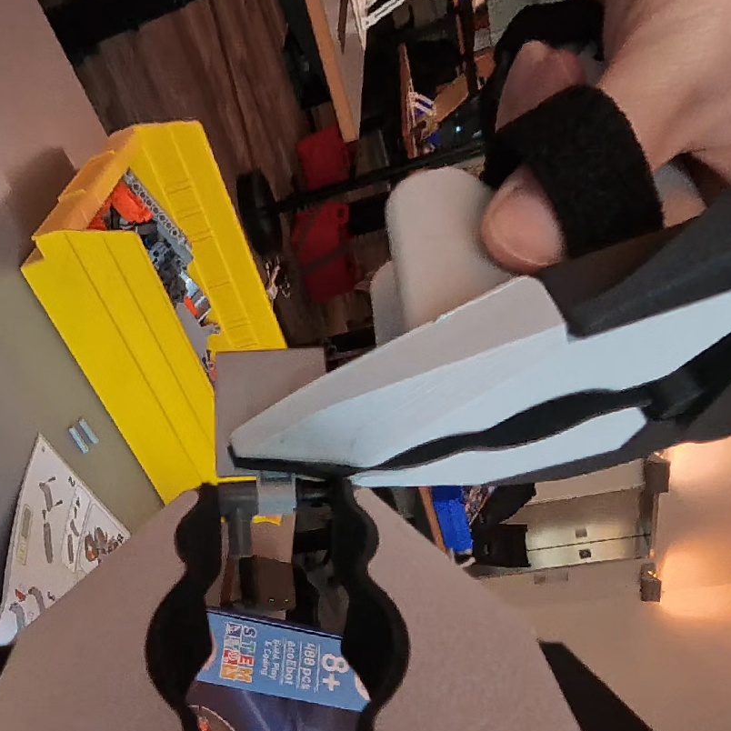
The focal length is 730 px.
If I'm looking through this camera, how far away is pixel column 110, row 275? Approximately 523mm
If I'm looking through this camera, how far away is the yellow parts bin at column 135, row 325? Approximately 544mm
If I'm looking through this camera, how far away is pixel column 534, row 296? Approximately 142mm
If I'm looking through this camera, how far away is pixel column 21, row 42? Approximately 624mm
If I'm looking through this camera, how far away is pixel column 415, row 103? Approximately 4664mm
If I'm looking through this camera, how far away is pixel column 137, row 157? Approximately 685mm
